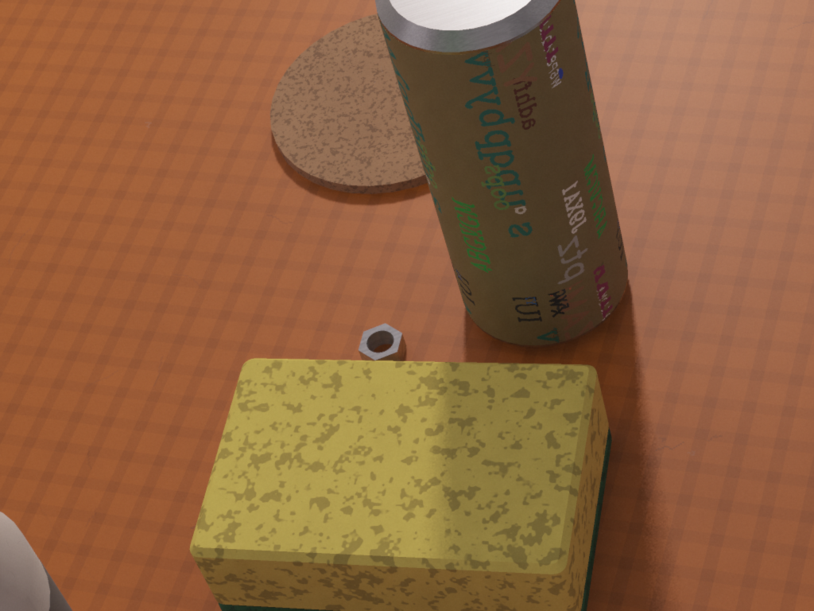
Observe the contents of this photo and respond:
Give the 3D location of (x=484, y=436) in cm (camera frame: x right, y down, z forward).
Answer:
(2.2, 3.7, 56.8)

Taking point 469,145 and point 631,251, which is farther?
point 631,251

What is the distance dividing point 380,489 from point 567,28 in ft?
0.450

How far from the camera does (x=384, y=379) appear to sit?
58.9cm

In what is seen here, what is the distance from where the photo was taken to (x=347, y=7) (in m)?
0.752

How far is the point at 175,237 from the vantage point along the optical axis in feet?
2.278

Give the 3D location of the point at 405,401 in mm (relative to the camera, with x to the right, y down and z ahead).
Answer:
(0, 28, 582)

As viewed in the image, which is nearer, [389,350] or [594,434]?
[594,434]

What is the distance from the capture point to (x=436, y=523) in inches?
21.77

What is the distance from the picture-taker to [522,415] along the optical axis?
0.570 m

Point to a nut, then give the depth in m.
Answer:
[380,339], 0.642 m

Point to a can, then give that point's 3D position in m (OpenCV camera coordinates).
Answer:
(512, 161), at (0.029, -0.040, 0.562)

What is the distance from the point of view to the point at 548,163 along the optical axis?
1.860ft

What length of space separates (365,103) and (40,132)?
12.5 cm

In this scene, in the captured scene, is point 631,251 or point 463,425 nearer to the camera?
point 463,425

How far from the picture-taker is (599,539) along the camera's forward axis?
581 mm

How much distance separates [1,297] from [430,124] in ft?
0.666

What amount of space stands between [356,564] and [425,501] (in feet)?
0.085

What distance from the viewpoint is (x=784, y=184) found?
25.65 inches
